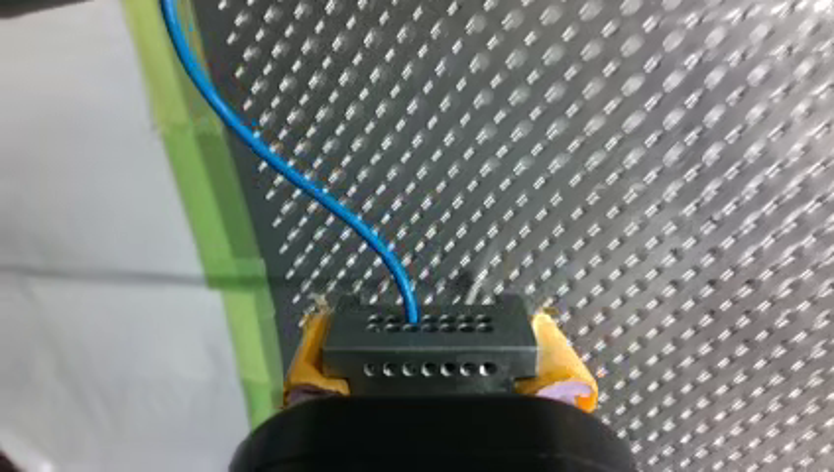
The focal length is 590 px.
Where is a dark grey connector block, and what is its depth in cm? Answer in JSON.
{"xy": [427, 356], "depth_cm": 11.0}
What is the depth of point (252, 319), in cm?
44.7
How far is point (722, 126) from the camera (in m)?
0.309
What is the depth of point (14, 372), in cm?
56.6
